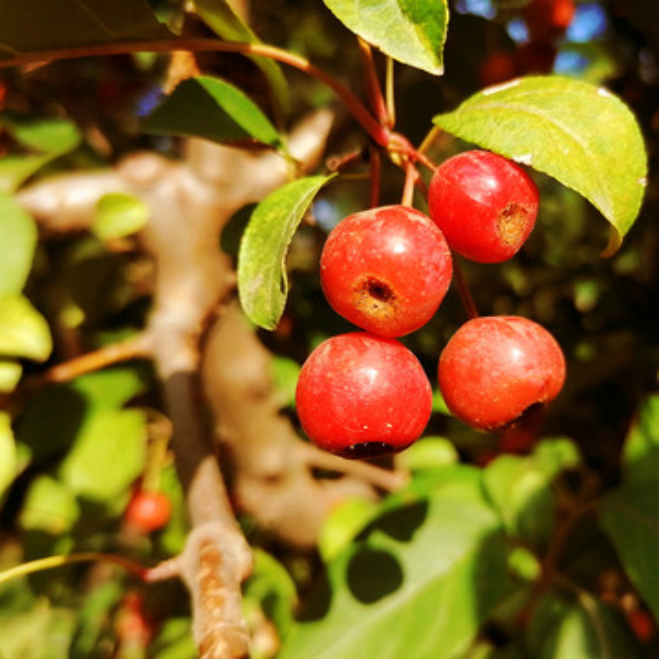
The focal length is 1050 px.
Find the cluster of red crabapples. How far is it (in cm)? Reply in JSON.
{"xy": [405, 297], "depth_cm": 15.9}
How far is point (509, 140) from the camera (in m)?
0.15
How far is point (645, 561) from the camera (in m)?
0.23
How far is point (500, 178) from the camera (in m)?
0.16
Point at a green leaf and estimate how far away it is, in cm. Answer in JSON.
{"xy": [562, 140], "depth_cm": 15.4}
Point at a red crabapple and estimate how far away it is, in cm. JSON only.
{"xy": [363, 396], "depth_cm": 16.3}
